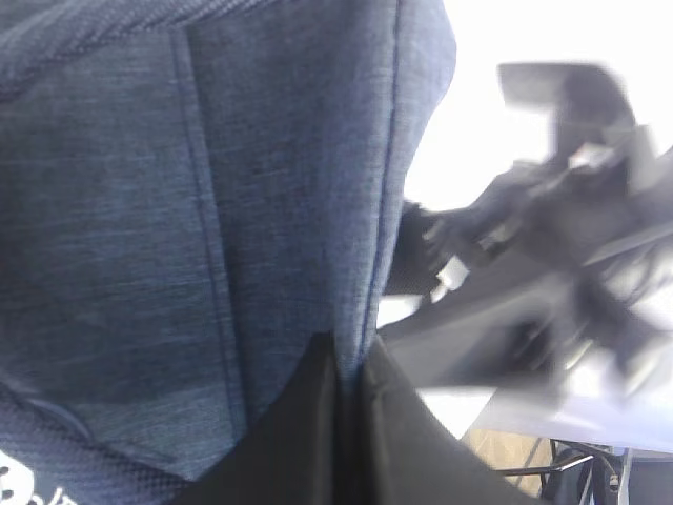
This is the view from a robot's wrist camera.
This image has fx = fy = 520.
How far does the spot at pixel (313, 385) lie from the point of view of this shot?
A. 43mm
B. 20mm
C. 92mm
C. 92mm

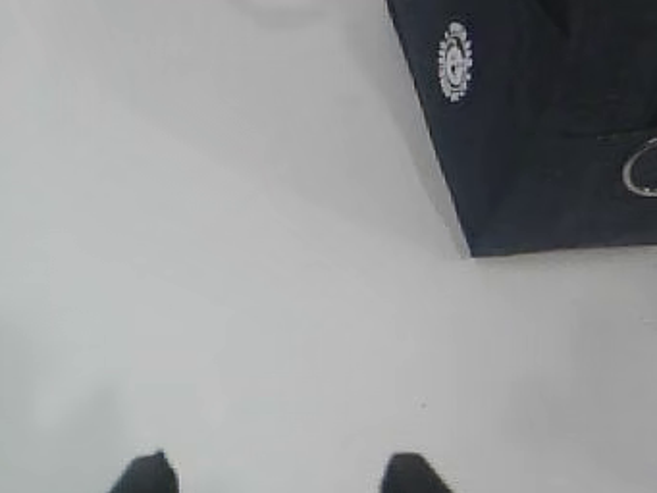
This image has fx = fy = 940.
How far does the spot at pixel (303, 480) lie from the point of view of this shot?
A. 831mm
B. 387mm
B. 387mm

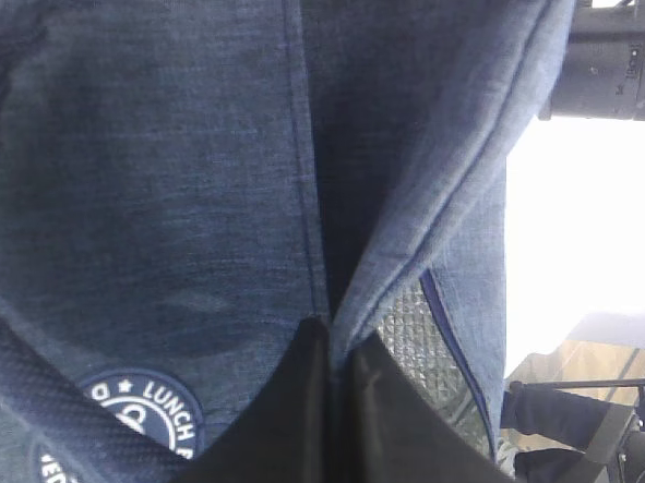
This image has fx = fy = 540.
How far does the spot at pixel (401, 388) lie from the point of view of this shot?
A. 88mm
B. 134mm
A. 88mm

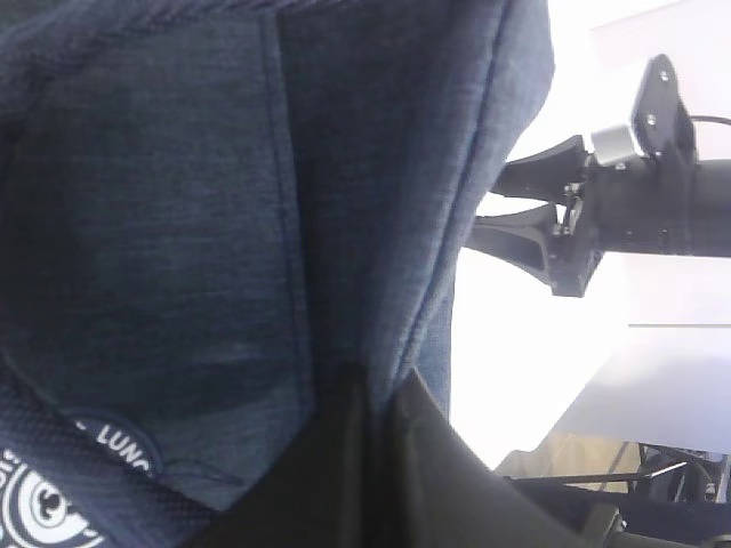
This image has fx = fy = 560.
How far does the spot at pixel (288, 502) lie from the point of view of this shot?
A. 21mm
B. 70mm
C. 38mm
B. 70mm

